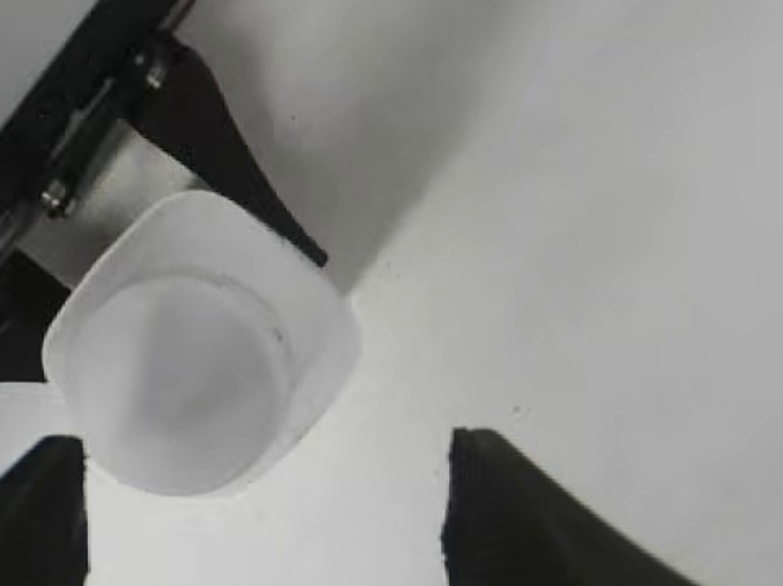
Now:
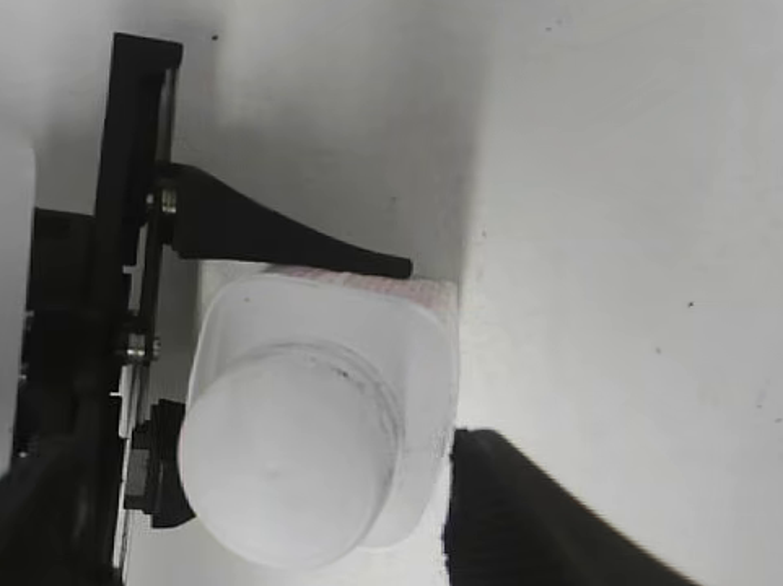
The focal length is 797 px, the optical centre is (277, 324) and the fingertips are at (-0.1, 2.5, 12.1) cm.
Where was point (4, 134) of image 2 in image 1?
out of view
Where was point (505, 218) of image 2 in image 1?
[412, 265]
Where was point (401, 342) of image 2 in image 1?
[323, 328]
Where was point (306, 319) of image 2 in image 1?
[250, 264]
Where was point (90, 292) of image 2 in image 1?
[37, 112]
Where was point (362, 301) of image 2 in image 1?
[306, 274]
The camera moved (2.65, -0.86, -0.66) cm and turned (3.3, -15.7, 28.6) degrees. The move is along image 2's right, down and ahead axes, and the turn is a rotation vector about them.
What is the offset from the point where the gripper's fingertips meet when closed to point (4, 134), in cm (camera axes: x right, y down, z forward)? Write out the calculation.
Same point in image 1: out of view, so can't triangulate
Depth: about 13.0 cm
Right of the camera = (x - centre x) * depth / focal length = (4 - 277) * 13.0 / 797 = -4.5 cm
Down from the camera = (y - centre y) * depth / focal length = (134 - 324) * 13.0 / 797 = -3.1 cm
From the fingertips = (right, down, depth) - fingertips = (-4.5, -3.1, 13.0) - (-0.1, 2.5, 12.1) = (-4.4, -5.6, 0.9) cm
If I closed now, would that point be between the fingertips? no
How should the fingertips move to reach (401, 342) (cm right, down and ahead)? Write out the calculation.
Same point in image 1: (323, 328)
Lens distortion: small
Without the rotation = (323, 328) rotated by (-3.3, 15.7, -28.6) degrees = (550, 294)
Disparity in x = 550 - 401 = 149 px
Pixels from centre = 550 - 277 = 273 px
Depth = (focal length * move right - pixels from centre * move ahead) / disparity = (797 * 2.65 - 273 * (-0.66)) / 149 = (2112.05 - (-180.18)) / 149 = 2292.23 / 149 = 15.4 cm
Right of the camera = (x - centre x) * depth / focal length = (401 - 277) * 15.4 / 797 = 2.4 cm
Down from the camera = (y - centre y) * depth / focal length = (342 - 324) * 15.4 / 797 = 0.3 cm
From the fingertips = (right, down, depth) - fingertips = (2.4, 0.3, 15.4) - (-0.1, 2.5, 12.1) = (2.5, -2.2, 3.3) cm
If I closed now, would that point be between the fingertips? no
